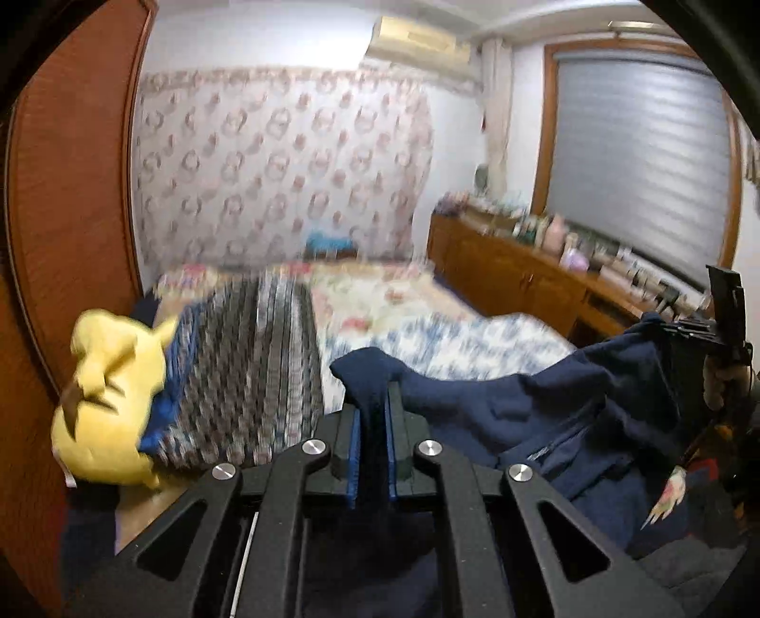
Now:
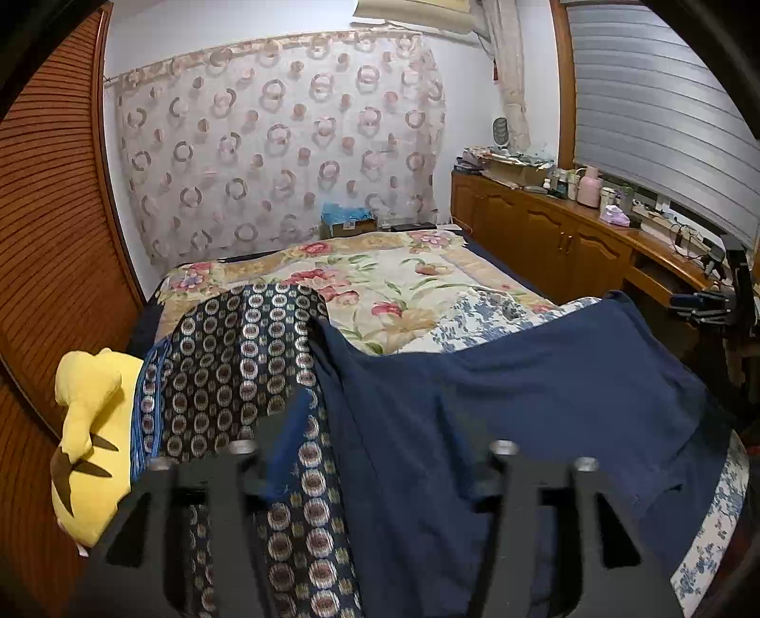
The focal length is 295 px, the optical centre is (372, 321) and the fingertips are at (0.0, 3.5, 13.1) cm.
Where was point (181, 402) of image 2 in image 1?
[211, 338]
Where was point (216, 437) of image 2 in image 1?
[235, 356]
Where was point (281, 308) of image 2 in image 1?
[282, 293]
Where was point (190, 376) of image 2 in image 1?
[220, 322]
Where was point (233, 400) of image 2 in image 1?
[250, 336]
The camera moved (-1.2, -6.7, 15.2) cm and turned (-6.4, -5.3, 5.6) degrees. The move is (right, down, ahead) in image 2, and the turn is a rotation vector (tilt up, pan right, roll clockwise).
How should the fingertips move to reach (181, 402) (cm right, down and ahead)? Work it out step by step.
Same point in image 1: (211, 338)
Lens distortion: too large to triangulate
Depth ≈ 20.0 cm
Right of the camera ≈ -15.8 cm
Down from the camera ≈ 6.7 cm
Offset = (right, down, depth) − fingertips = (-15.8, 6.7, 20.0) − (0.0, 3.5, 13.1) = (-15.8, 3.2, 6.9) cm
If I closed now, would that point be between the fingertips? no
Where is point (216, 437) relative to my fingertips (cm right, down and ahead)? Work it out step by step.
Same point in image 1: (235, 356)
Lens distortion: too large to triangulate
Depth ≈ 18.2 cm
Right of the camera ≈ -11.4 cm
Down from the camera ≈ 8.5 cm
Offset = (right, down, depth) − fingertips = (-11.4, 8.5, 18.2) − (0.0, 3.5, 13.1) = (-11.4, 5.0, 5.1) cm
If I closed now, would that point be between the fingertips? no
